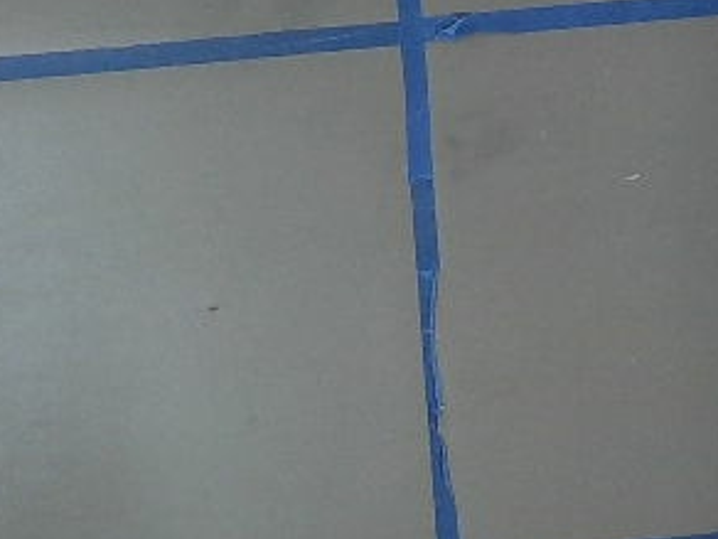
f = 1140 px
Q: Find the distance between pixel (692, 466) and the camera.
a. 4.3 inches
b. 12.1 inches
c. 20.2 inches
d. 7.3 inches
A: c. 20.2 inches
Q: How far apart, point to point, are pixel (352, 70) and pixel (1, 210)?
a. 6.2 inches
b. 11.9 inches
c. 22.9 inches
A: a. 6.2 inches
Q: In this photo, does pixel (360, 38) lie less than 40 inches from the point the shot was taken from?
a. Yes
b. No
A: a. Yes
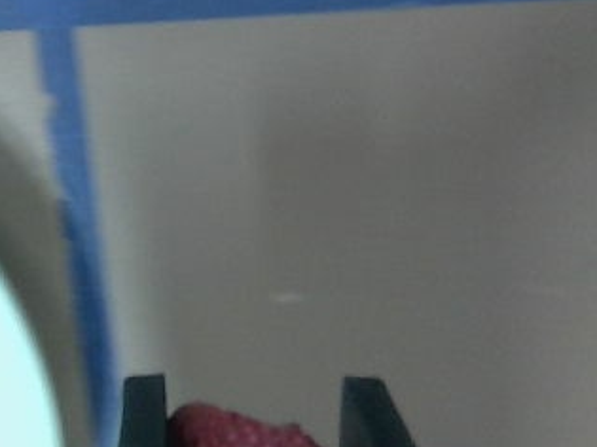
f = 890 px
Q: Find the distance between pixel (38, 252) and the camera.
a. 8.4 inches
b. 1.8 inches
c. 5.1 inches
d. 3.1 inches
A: a. 8.4 inches
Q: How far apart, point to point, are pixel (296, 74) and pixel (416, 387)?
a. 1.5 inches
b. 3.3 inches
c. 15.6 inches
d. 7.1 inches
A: b. 3.3 inches
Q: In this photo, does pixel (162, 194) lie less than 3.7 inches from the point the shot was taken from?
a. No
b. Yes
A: a. No
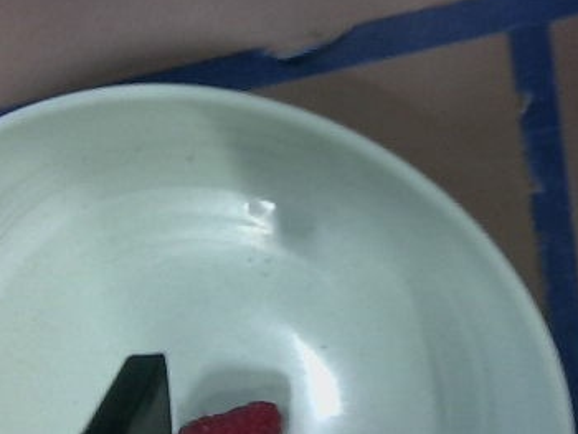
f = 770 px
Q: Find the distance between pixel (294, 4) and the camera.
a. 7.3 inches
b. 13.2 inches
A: a. 7.3 inches
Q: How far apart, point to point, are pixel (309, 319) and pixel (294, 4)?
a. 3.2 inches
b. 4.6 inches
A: a. 3.2 inches
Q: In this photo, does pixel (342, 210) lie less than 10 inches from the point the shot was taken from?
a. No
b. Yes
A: b. Yes
